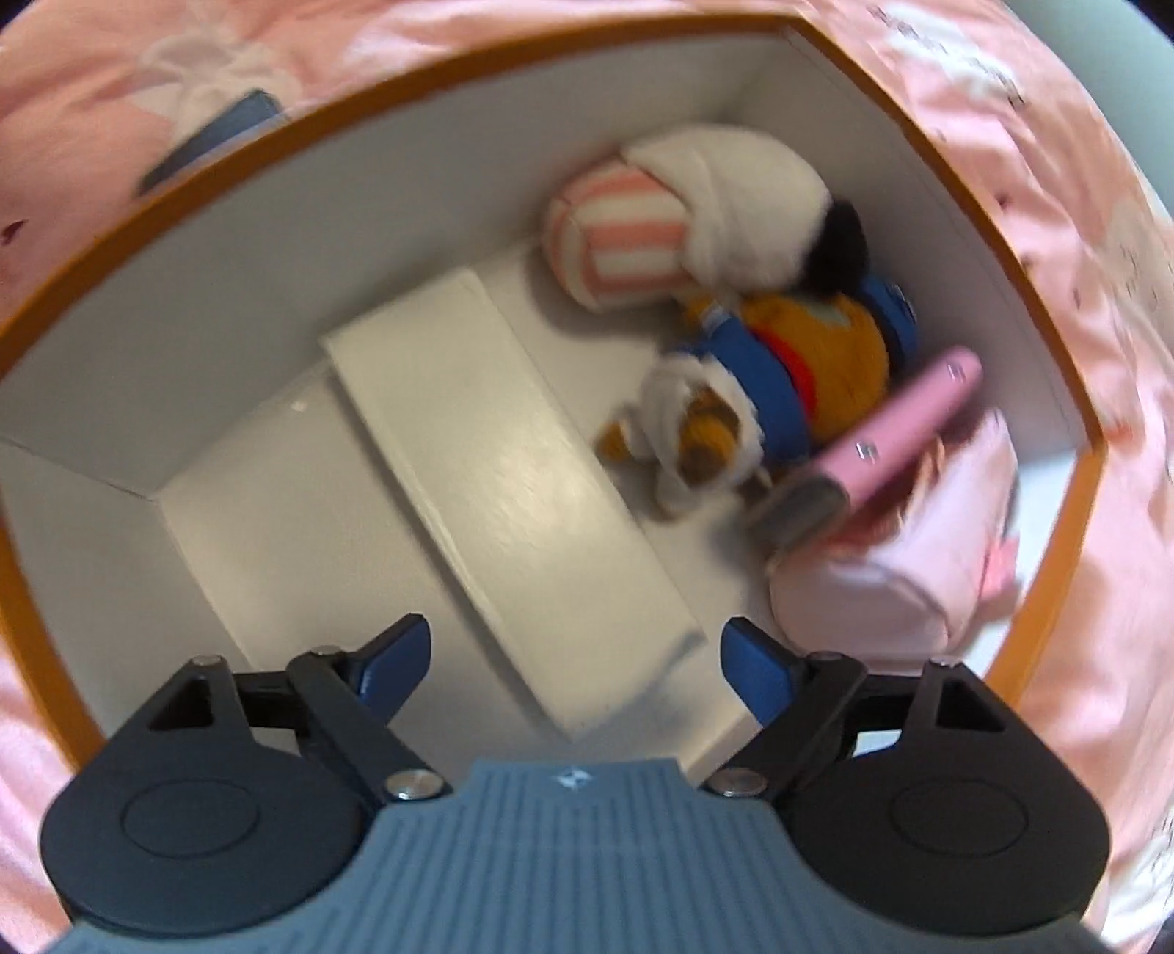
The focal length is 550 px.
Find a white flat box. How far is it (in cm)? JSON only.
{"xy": [500, 470], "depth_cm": 17.0}
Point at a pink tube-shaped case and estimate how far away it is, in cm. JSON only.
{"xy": [904, 426], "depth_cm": 15.6}
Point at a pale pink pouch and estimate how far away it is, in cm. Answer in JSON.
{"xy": [917, 557], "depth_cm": 14.3}
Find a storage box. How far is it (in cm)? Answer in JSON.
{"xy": [221, 169], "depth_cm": 7.6}
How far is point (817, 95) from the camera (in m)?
0.155
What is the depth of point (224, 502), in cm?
16.7
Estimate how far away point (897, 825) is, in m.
0.044
